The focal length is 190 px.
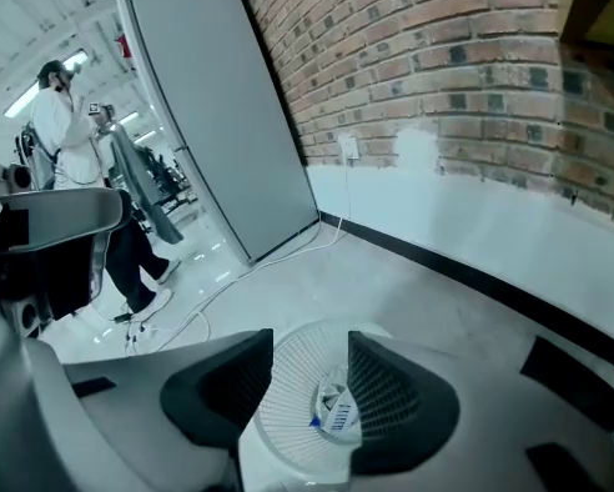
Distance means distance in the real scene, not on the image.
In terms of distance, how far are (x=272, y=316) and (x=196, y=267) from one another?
813mm

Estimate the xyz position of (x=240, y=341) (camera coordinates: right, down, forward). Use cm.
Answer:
(-3.1, 4.5, 8.2)

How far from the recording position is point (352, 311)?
24.84 inches

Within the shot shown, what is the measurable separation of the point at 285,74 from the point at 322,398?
1.242m

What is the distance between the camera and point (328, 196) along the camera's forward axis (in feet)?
3.268

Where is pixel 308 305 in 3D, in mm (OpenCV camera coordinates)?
(7, 229, 712)

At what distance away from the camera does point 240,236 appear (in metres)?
0.936

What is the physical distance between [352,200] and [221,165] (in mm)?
624

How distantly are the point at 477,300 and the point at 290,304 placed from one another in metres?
0.675

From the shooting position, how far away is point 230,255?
120.7 centimetres

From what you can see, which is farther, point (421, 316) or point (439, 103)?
point (421, 316)

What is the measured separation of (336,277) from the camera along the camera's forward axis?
77.6 centimetres

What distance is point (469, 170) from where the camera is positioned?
39.6 cm

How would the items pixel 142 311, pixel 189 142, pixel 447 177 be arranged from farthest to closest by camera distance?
pixel 142 311
pixel 189 142
pixel 447 177

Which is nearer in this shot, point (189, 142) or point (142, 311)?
point (189, 142)

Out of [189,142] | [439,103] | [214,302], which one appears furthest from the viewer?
[214,302]

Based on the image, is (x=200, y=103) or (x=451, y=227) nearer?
(x=451, y=227)

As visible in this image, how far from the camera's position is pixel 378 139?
1.910 feet

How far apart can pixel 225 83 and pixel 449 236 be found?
1078mm

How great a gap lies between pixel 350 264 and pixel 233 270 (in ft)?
2.151

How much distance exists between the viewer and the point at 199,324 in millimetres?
783

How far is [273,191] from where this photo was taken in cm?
95.3

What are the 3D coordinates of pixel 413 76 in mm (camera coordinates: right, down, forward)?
(288, -452, 358)
